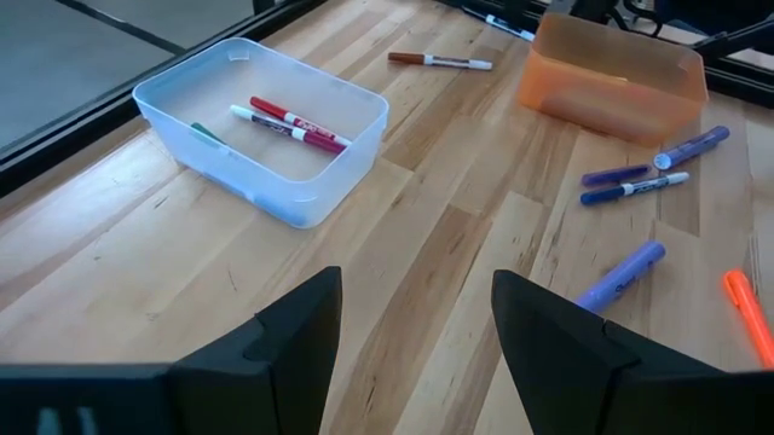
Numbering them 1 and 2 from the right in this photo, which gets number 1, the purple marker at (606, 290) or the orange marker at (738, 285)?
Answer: The orange marker.
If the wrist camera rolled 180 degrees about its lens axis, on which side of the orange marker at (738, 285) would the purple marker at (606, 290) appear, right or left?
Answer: Right.
